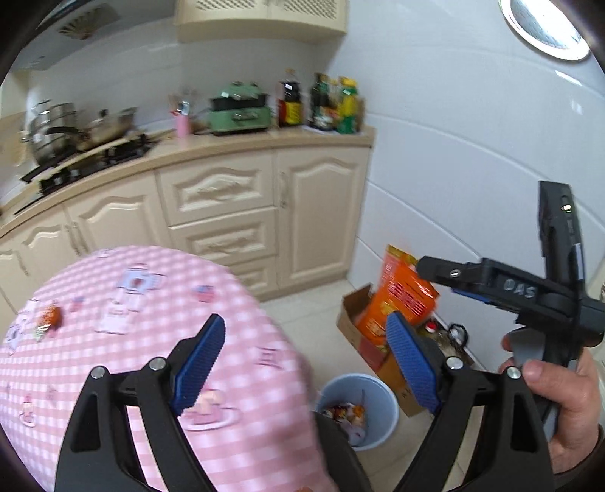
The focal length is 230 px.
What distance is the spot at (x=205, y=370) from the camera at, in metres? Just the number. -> 0.084
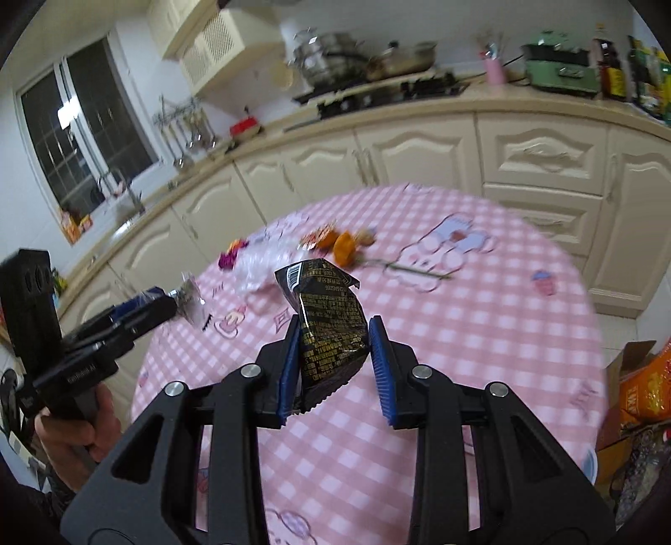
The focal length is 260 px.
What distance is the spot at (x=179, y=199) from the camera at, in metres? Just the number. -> 1.087
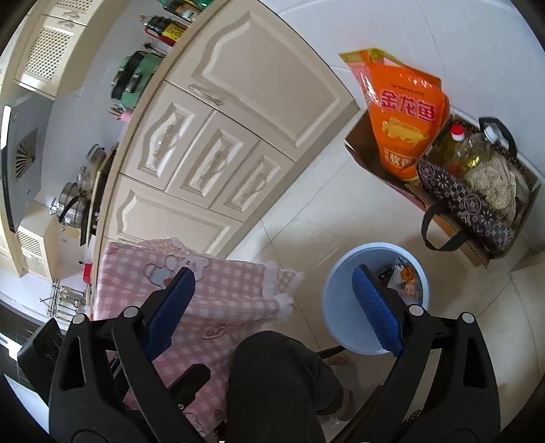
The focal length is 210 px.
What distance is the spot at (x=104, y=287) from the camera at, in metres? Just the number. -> 0.217
